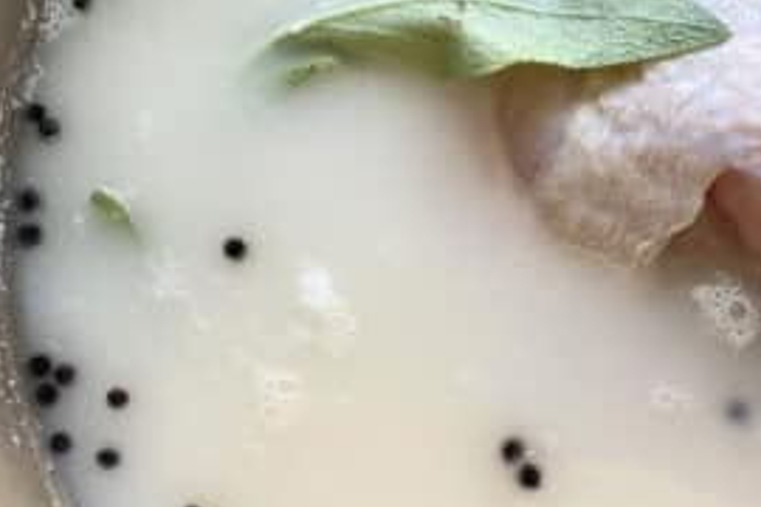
Q: I'd like the distance from the camera to the buttermilk brine at pixel (534,387).
A: Roughly 611 millimeters
Q: How far away from the viewer does the green leaf at pixel (511,23) sit?
A: Roughly 599 millimeters
Q: What distance separates the spot at pixel (181,257) from the camera?
A: Roughly 617 millimeters
Q: Could you tell me how far apart the buttermilk brine at pixel (534,387) and the green leaf at pixel (511,23) really are?
A: Roughly 71 millimeters
Q: Is the camera more than 400 millimeters away from the spot at pixel (384,443)?
A: Yes
Q: distance from camera to the spot at pixel (356,488)?
A: Roughly 611 millimeters
Q: Can you tell how far the spot at pixel (288,133) is from the camera?
A: Roughly 616 millimeters
Q: The spot at pixel (356,488) and the spot at pixel (288,133): distance?
A: Roughly 70 millimeters
